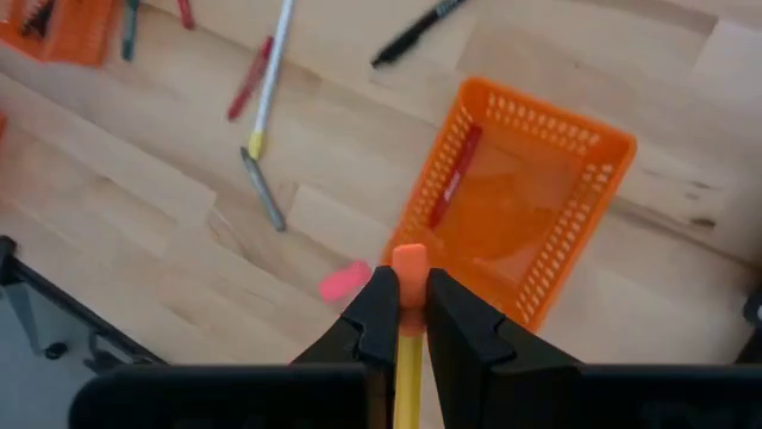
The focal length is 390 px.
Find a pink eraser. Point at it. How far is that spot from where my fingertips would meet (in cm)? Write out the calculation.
Where the fingertips would meet: at (415, 283), depth ≈ 10.9 cm
Pink eraser: at (350, 278), depth ≈ 33.9 cm
Ahead = object depth - fingertip depth = 33.9 - 10.9 = 23.0 cm
Right of the fingertips ≈ -3.4 cm
Down from the fingertips ≈ 3.5 cm
Total distance = √(ahead² + right² + down²) = √(23.0² + (-3.4)² + 3.5²) = 23.5 cm
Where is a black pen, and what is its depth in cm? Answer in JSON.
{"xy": [400, 45], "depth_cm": 31.3}
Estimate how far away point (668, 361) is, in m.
0.279
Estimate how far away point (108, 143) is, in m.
0.412
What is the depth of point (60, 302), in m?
0.448
